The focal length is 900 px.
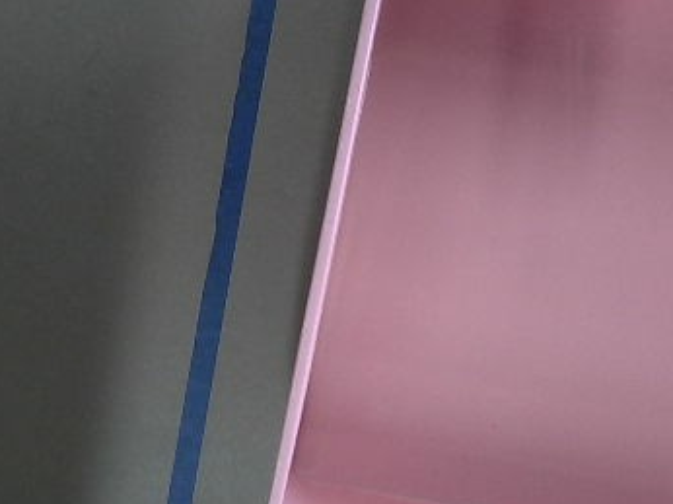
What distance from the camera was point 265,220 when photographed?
0.366m

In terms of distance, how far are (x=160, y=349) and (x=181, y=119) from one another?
0.095m

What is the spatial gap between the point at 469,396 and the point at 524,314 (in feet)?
0.130

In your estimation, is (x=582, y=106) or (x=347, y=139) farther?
(x=582, y=106)

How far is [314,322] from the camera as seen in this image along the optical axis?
10.53 inches

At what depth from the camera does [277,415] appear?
1.225 feet

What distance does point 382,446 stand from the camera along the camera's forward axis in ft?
1.224

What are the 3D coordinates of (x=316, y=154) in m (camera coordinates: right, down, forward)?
(-0.008, -0.040, 0.365)

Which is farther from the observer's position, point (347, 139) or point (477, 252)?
point (477, 252)

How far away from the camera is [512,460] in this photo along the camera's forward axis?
1.233 ft

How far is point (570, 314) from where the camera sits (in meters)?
0.370

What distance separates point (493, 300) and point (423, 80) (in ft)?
0.304

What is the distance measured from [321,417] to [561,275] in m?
0.112

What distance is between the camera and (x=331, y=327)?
1.208ft

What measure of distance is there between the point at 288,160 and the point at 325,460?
123 millimetres

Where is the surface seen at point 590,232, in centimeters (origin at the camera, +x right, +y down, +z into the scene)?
(10.0, -0.8, 36.6)

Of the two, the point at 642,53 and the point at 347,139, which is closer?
the point at 347,139

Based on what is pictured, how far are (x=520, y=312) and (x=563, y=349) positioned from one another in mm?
23

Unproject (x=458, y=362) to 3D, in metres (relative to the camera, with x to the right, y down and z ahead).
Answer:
(0.049, 0.045, 0.371)

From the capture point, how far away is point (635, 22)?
1.177 feet

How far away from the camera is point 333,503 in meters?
0.368
